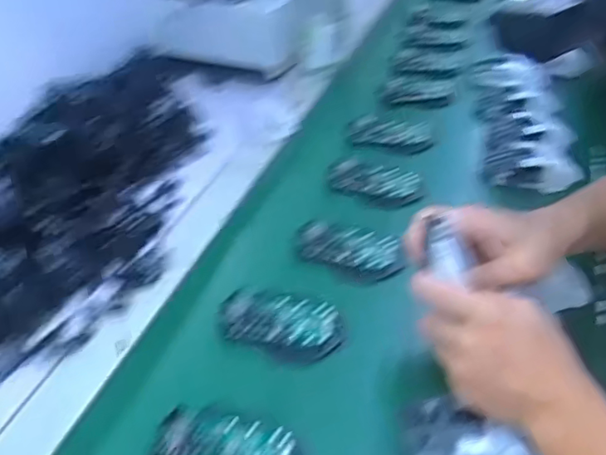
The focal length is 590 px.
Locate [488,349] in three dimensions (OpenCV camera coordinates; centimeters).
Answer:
(12.8, 8.4, 40.8)

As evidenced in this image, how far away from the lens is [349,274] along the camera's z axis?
0.599 m

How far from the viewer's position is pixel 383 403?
48.4 cm

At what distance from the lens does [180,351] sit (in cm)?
53.0

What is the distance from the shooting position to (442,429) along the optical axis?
17.38 inches

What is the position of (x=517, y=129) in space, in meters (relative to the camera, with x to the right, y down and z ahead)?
(0.279, -0.127, 0.770)

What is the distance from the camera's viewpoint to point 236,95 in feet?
2.897

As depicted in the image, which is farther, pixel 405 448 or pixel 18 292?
pixel 18 292

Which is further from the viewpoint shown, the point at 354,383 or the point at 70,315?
the point at 70,315

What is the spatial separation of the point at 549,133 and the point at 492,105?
113 millimetres

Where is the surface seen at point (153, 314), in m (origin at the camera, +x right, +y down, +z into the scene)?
(-0.143, 0.083, 0.567)

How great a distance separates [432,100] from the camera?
2.877 feet

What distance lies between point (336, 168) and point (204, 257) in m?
0.218

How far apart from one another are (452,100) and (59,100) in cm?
54.6

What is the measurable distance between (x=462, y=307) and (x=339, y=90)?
1.795 ft

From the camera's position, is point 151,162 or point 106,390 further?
point 151,162

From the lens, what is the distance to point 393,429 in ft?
1.516

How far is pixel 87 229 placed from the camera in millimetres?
639

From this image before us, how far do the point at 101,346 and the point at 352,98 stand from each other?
1.684 feet

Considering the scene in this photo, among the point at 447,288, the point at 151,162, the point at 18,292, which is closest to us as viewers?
the point at 447,288

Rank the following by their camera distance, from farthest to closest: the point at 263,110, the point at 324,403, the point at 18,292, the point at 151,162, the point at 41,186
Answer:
the point at 263,110
the point at 151,162
the point at 41,186
the point at 18,292
the point at 324,403

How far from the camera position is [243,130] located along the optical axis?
0.827 m

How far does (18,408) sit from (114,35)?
561mm
